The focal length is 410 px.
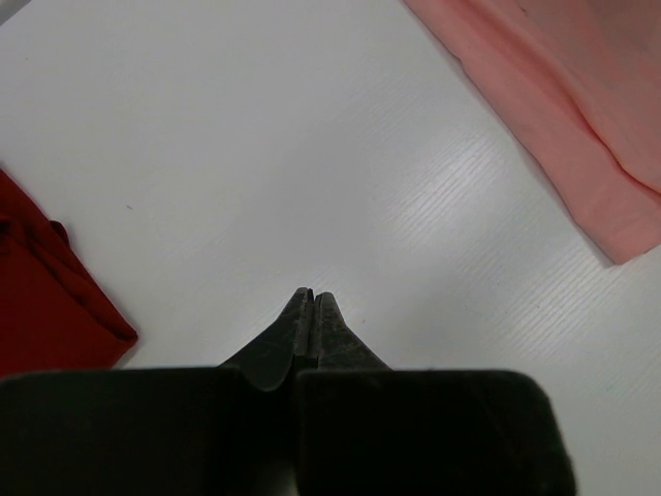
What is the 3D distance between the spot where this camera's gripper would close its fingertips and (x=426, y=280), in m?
0.19

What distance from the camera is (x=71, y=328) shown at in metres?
0.31

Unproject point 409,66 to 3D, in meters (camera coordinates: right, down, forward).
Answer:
(0.068, -0.166, 0.357)

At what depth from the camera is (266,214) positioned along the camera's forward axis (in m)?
0.34

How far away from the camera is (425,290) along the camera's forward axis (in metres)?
0.32

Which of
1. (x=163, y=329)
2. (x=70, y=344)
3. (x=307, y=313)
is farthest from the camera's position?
(x=163, y=329)

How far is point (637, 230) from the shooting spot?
0.31 meters

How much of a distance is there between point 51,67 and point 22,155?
9.1 cm

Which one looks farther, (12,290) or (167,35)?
(167,35)

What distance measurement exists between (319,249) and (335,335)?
0.24 metres

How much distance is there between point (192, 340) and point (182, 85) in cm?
23.2

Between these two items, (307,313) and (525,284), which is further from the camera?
(525,284)

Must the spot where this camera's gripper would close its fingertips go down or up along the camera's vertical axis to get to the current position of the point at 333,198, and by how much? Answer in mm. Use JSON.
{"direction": "up", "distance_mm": 63}

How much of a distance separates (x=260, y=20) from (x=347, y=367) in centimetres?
38.9

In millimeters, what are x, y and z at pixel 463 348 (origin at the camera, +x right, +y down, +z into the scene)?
(101, 74, 314)

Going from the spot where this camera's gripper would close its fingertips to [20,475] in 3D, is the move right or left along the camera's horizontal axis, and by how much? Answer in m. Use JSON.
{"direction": "left", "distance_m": 0.017}

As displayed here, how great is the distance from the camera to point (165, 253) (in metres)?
0.35

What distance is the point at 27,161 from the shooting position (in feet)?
1.22

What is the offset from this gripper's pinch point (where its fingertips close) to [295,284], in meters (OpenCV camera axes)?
(-0.025, 0.009, 0.184)

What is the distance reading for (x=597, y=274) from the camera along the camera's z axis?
0.32m

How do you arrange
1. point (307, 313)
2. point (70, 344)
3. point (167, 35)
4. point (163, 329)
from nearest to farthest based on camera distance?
point (307, 313) → point (70, 344) → point (163, 329) → point (167, 35)

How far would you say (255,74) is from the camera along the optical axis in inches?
14.47

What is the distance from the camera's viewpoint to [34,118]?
37.9 cm

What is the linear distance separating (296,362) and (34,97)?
445 mm

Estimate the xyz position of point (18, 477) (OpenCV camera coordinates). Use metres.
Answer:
(-0.023, 0.016, 0.029)

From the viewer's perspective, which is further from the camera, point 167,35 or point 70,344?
point 167,35

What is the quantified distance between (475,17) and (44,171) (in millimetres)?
413
